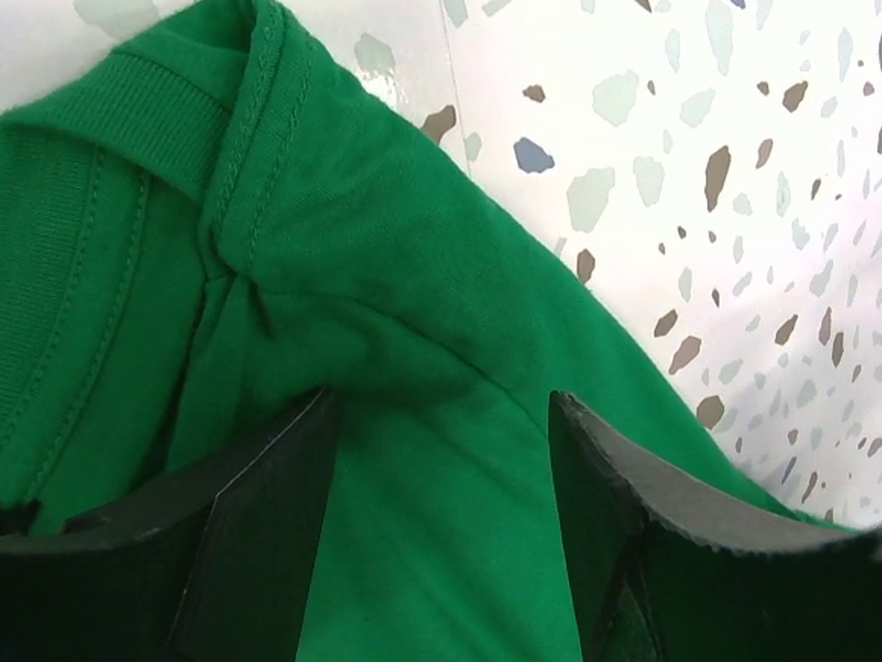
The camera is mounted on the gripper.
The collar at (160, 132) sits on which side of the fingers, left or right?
left

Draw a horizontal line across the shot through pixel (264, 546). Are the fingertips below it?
no

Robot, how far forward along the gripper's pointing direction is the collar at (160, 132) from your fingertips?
about 1.7 centimeters

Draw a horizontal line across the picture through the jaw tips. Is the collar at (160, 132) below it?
no

